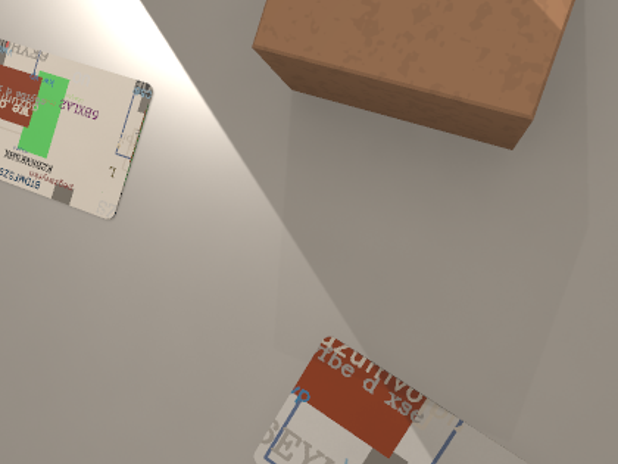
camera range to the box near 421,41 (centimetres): 15.7
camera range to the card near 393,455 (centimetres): 20.0
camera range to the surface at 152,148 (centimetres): 22.4
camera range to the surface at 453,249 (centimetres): 19.9
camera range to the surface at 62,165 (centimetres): 23.1
